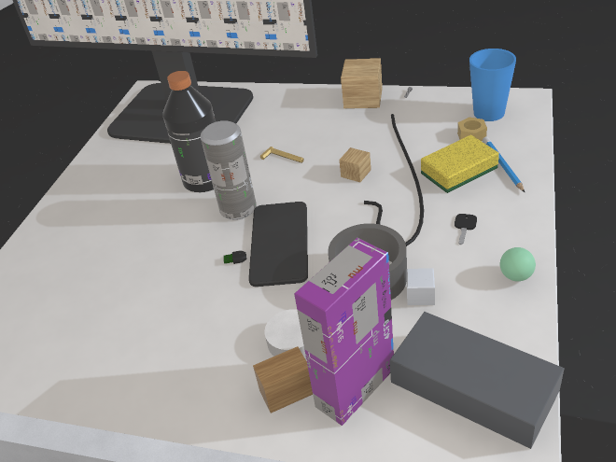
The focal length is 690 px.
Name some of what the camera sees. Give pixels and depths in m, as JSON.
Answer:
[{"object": "cube", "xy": [361, 83], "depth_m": 1.107}, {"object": "phone", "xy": [279, 245], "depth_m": 0.900}, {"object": "block", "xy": [420, 287], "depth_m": 0.786}, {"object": "sponge", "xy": [459, 163], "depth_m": 0.953}]

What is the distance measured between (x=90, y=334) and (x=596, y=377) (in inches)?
55.02

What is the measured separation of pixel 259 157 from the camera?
1069 mm

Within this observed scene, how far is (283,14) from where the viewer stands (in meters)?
1.00

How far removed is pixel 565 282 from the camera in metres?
2.03

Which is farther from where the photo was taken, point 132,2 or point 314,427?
point 132,2

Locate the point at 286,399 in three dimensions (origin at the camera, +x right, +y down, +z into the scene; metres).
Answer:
(-0.023, 0.174, 0.717)

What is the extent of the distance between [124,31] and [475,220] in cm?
63.1

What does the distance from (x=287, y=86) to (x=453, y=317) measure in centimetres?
59.7

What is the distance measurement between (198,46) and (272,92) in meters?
0.18

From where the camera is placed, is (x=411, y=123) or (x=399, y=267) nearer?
(x=399, y=267)

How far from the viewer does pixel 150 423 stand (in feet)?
2.39

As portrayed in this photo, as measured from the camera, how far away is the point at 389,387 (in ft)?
2.39

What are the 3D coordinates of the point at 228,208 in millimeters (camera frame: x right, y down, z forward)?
(-110, -31, 945)

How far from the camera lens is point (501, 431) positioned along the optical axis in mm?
668

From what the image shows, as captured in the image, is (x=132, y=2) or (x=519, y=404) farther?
(x=132, y=2)

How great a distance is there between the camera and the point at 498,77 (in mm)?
1008

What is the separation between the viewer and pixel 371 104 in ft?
3.71
